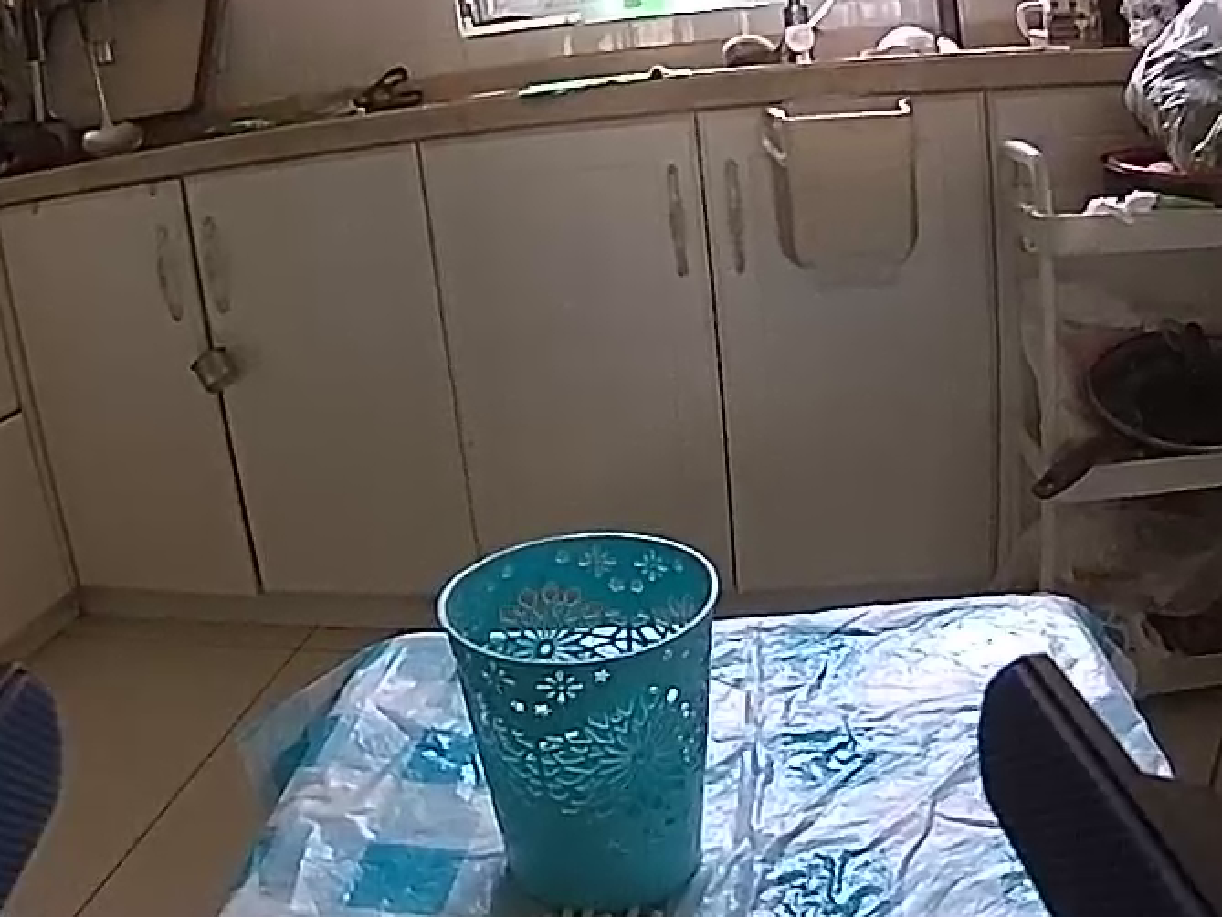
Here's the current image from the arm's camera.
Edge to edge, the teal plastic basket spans 10.8cm.
